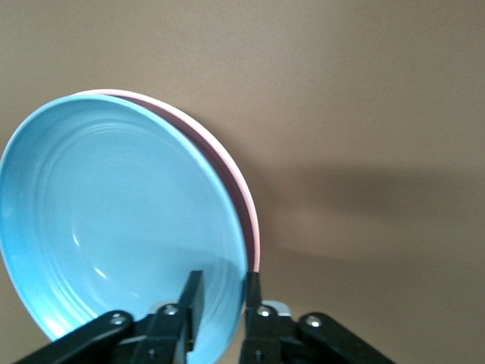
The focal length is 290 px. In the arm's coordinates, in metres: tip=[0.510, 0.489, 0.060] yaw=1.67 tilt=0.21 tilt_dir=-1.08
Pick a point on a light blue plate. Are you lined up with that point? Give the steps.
Light blue plate: pixel (115, 208)
Going straight down, the gripper lands at: (234, 269)
Gap right in the picture ≈ -0.089 m
Gap up in the picture ≈ 0.033 m
Picture right, in the arm's axes = (cos(yaw), sin(yaw)) = (cos(1.67), sin(1.67)) = (-0.099, 0.995)
Picture up, in the arm's axes = (-sin(yaw), cos(yaw)) = (-0.995, -0.099)
Move = gap right * picture right + gap up * picture up = -0.089 * (-0.099, 0.995) + 0.033 * (-0.995, -0.099) = (-0.024, -0.092) m
Target = tip + move = (0.510, 0.489) + (-0.024, -0.092) = (0.486, 0.397) m
Length of the move = sqrt((-0.024)^2 + (-0.092)^2) = 0.095 m
Lined up (within 0.02 m)? 0.095 >= 0.02, so no
